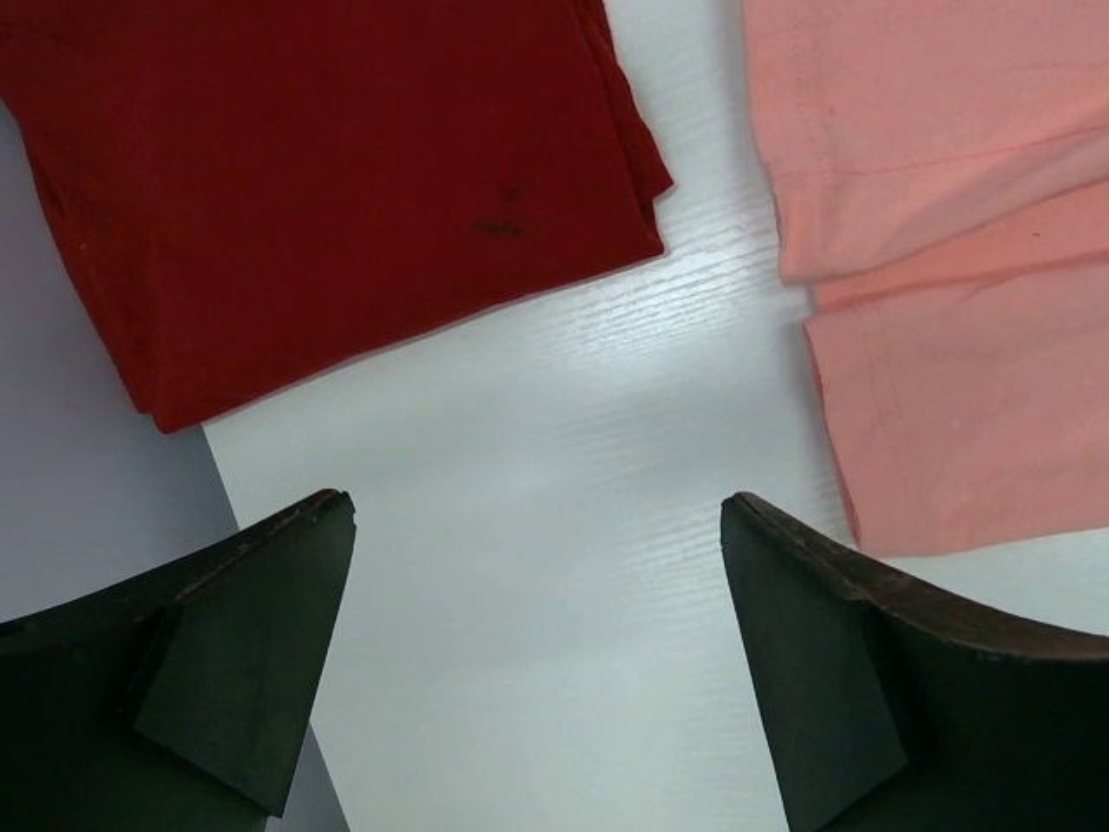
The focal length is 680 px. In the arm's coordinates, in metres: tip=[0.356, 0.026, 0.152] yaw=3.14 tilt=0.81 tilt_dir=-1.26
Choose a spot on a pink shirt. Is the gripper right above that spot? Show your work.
Pink shirt: at (945, 260)
Spot straight below the gripper: (650, 423)
Offset right in the picture ≈ 0.105 m
Offset up in the picture ≈ 0.062 m
Picture right, in the arm's axes = (cos(yaw), sin(yaw)) = (cos(3.14), sin(3.14)) = (-1.000, 0.002)
Picture up, in the arm's axes = (-sin(yaw), cos(yaw)) = (-0.002, -1.000)
Move = offset right × picture right + offset up × picture up = 0.105 × (-1.000, 0.002) + 0.062 × (-0.002, -1.000) = (-0.105, -0.062) m
Target = tip + move = (0.356, 0.026) + (-0.105, -0.062) = (0.251, -0.036) m
Distance to move = √((-0.105)² + (-0.062)²) = 0.122 m
Lined up (within 0.02 m)? 0.122 ≥ 0.02, so no
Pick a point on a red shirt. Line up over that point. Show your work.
Red shirt: at (349, 174)
Spot straight below the gripper: (650, 423)
Offset right in the picture ≈ -0.114 m
Offset up in the picture ≈ 0.102 m
Picture right, in the arm's axes = (cos(yaw), sin(yaw)) = (cos(3.14), sin(3.14)) = (-1.000, 0.002)
Picture up, in the arm's axes = (-sin(yaw), cos(yaw)) = (-0.002, -1.000)
Move = offset right × picture right + offset up × picture up = -0.114 × (-1.000, 0.002) + 0.102 × (-0.002, -1.000) = (0.114, -0.102) m
Target = tip + move = (0.356, 0.026) + (0.114, -0.102) = (0.470, -0.076) m
Distance to move = √(0.114² + (-0.102)²) = 0.153 m
Lined up before moving (within 0.02 m)? 0.153 ≥ 0.02, so no
